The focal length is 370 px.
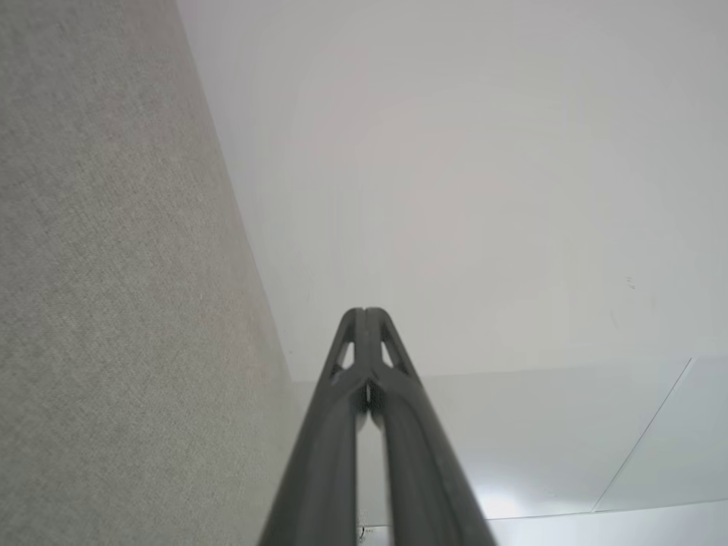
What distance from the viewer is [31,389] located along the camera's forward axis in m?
0.14

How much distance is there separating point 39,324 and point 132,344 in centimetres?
5.5

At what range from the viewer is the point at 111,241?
0.622 feet

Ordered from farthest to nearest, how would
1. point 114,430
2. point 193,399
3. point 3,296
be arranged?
1. point 193,399
2. point 114,430
3. point 3,296

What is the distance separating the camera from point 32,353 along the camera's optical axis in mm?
145

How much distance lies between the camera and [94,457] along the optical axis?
0.17 metres

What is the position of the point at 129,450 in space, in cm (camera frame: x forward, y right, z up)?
(19.3, -12.5, -9.4)

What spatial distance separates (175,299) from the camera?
0.24 metres

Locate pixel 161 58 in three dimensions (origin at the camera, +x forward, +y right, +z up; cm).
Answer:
(24.5, -14.2, 15.0)

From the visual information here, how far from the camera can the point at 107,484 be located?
0.583 ft

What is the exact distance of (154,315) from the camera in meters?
0.22

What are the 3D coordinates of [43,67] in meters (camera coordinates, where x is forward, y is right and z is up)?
(0.154, -0.144, 0.092)

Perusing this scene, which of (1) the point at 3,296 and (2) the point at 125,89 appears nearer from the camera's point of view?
(1) the point at 3,296

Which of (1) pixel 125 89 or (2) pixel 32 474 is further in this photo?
(1) pixel 125 89

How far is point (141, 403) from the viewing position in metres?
0.20

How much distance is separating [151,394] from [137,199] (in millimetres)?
114

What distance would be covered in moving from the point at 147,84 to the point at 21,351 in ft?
0.58

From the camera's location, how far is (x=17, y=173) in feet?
0.46

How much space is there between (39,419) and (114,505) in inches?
2.61

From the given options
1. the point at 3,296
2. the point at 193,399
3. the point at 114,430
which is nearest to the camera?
the point at 3,296

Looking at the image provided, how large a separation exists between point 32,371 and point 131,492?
9.1cm

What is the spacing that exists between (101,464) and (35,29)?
0.670 ft

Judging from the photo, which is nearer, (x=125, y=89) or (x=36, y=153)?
(x=36, y=153)
